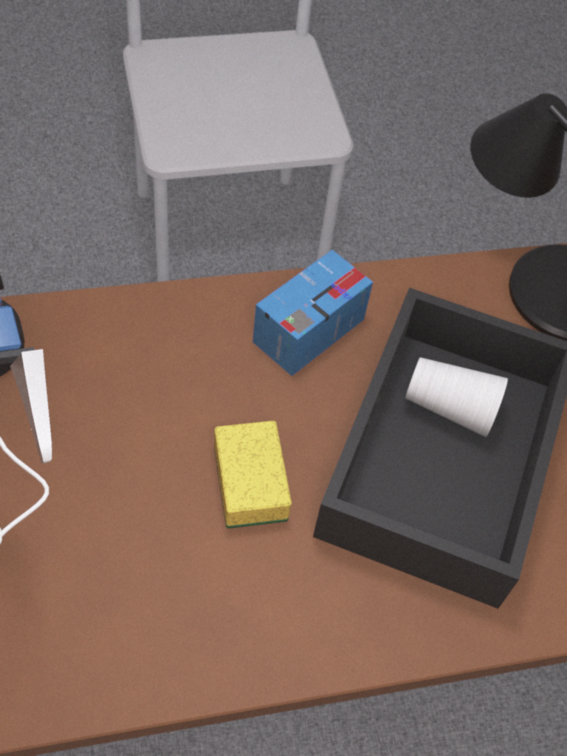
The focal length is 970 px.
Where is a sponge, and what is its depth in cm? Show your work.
Position in the image: (252, 475)
Opposite edges: (245, 424), (260, 524)
Size in the image = √((260 − 245)² + (524 − 424)²) = 101 px
True size ≈ 10.7 cm
Depth = focal length × true size / size in the image = 970 × 10.7 / 101 = 102.8 cm
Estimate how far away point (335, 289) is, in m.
1.100
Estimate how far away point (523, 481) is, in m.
1.033
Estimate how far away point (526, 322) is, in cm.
118.9
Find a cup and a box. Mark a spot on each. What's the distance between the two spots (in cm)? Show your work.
Cup: pixel (458, 393), depth ≈ 104.4 cm
Box: pixel (311, 311), depth ≈ 107.8 cm
Difference in the image plane ≈ 18.2 cm
Depth difference = 107.8 − 104.4 = 3.4 cm
Distance = √(difference in the image plane² + depth difference²) = √(18.2² + 3.4²) = 18.5 cm
